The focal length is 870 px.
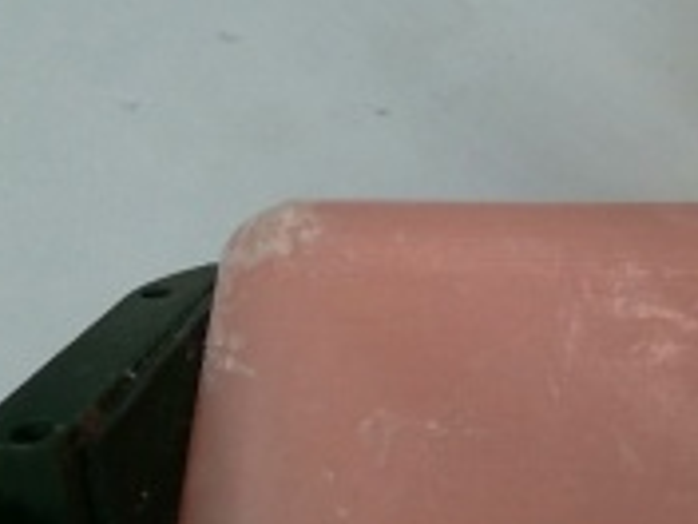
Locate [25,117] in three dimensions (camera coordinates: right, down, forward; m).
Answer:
(-0.058, -0.027, 0.175)

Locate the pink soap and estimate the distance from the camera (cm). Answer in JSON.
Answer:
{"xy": [640, 462], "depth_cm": 6.3}

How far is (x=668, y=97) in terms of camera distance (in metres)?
0.14

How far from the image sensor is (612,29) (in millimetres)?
155

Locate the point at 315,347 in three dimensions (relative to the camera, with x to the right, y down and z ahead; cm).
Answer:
(-0.2, 0.7, 7.3)

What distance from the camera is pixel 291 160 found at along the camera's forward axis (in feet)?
0.51

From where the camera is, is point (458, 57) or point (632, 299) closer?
point (632, 299)

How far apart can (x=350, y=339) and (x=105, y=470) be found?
0.83 inches

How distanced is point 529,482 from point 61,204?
0.12m

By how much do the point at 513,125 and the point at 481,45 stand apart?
0.77 inches

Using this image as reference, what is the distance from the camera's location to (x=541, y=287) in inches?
2.82

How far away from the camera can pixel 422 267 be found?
0.245ft

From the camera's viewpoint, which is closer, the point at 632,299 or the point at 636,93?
the point at 632,299

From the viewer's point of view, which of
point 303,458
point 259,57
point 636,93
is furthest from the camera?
point 259,57

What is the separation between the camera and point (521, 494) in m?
0.06

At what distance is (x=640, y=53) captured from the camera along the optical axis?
0.494ft

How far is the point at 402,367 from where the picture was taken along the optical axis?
7.1 cm

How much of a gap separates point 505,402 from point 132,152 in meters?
0.11
